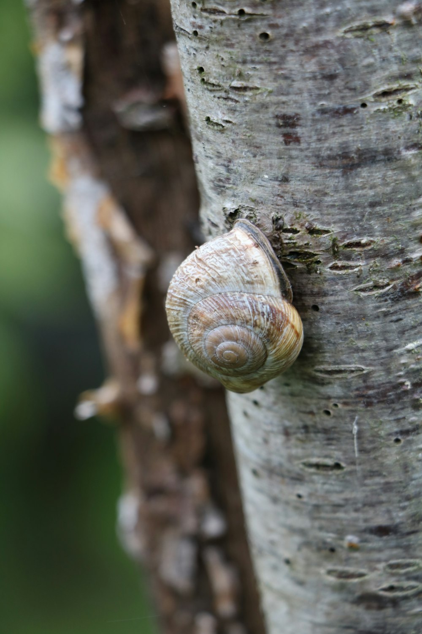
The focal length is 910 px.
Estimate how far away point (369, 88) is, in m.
0.113
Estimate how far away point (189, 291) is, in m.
0.124
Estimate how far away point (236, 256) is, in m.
0.122
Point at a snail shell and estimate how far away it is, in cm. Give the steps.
Position in the image: (235, 310)
Edges: (219, 236), (252, 389)
Apparent span = sqrt((252 - 219)^2 + (389 - 236)^2) = 157 px
Real span: about 2.1 cm
Depth = focal length * real span / apparent span = 910 * 2.1 / 157 = 12.2 cm
